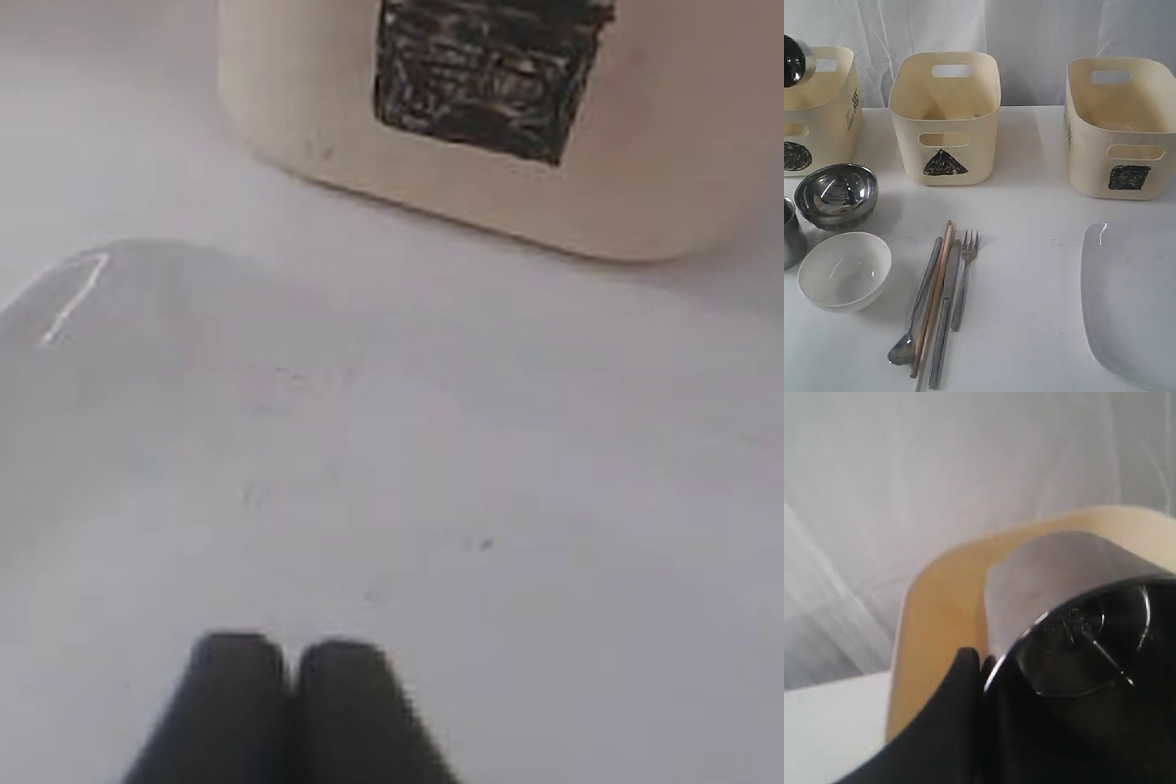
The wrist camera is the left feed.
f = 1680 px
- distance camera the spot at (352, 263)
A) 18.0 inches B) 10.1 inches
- A
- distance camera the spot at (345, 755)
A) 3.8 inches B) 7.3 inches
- A
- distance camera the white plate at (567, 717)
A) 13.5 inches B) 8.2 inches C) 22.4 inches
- A
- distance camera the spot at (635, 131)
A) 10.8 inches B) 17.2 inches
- B
